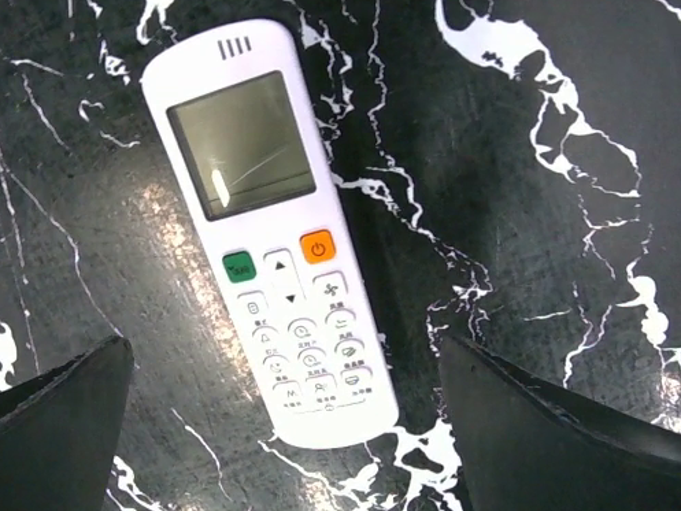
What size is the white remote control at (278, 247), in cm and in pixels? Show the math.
True size ≈ 14.5 cm
Endpoints: (206, 31), (344, 446)
Size in pixels = √((344 - 206)² + (446 - 31)²) = 437 px
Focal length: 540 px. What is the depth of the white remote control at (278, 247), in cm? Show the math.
Distance from the camera = focal length · true size / size in pixels = 540 · 14.5 / 437 = 17.9 cm
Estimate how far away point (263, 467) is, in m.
0.234
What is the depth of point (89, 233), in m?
0.198
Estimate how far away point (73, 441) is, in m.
0.108
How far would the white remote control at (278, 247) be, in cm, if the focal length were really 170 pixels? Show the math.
Distance from the camera = focal length · true size / size in pixels = 170 · 14.5 / 437 = 5.6 cm
